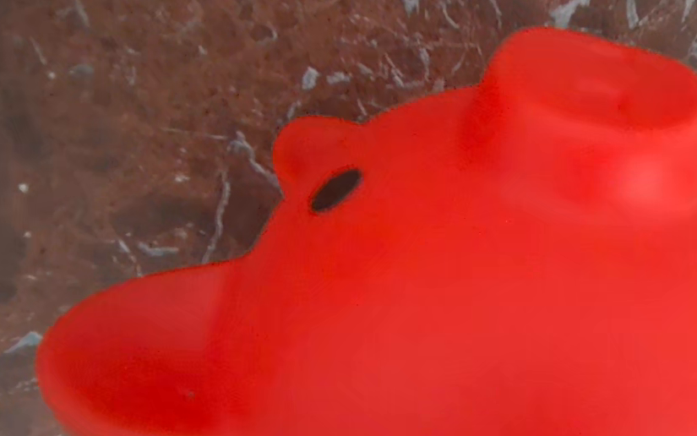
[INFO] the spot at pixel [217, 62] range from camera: 13.5 centimeters
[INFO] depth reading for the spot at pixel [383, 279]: 6.8 centimeters
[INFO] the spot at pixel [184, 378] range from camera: 8.8 centimeters
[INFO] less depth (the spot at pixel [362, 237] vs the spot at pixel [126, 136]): The spot at pixel [362, 237]
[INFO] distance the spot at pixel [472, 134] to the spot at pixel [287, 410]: 3.9 centimeters
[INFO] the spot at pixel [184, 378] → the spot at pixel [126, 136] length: 6.4 centimeters
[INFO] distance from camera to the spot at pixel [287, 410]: 7.2 centimeters
